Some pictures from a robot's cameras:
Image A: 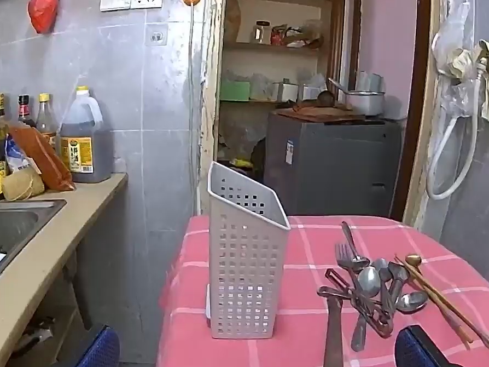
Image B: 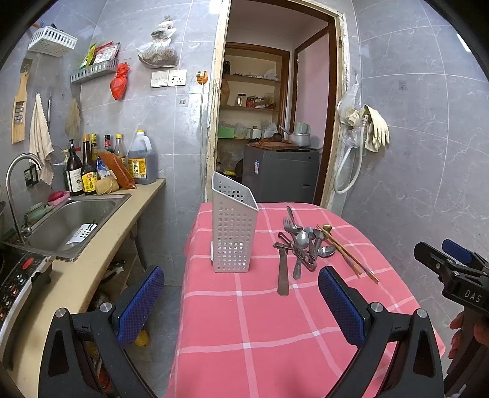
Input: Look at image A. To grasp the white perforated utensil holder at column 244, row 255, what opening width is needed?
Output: 0.07 m
